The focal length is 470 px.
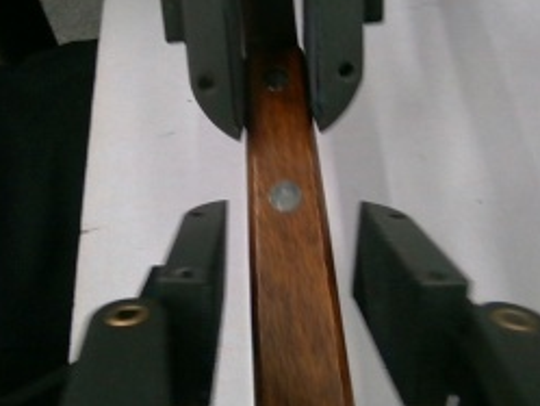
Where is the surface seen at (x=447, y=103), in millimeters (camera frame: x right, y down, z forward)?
(60, -34, 163)

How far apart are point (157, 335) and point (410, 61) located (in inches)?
5.73

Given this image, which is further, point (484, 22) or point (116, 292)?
point (484, 22)

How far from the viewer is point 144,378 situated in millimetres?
54

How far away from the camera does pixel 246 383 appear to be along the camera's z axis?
13.4 cm

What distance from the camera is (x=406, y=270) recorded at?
67mm

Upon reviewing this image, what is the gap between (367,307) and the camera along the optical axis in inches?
3.28

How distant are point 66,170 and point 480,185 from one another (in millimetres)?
183

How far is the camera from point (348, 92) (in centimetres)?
8.9

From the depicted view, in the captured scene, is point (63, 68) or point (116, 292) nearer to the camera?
point (116, 292)

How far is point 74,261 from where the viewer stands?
0.211m

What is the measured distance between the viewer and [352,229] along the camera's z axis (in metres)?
0.149

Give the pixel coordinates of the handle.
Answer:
(296, 302)

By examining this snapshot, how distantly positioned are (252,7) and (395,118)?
78 millimetres

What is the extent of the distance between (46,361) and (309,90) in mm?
173

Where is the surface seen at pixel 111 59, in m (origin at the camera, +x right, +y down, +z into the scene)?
(-0.065, -0.059, 0.191)

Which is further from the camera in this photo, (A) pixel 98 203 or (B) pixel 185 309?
(A) pixel 98 203

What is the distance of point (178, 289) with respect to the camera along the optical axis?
6.8 cm
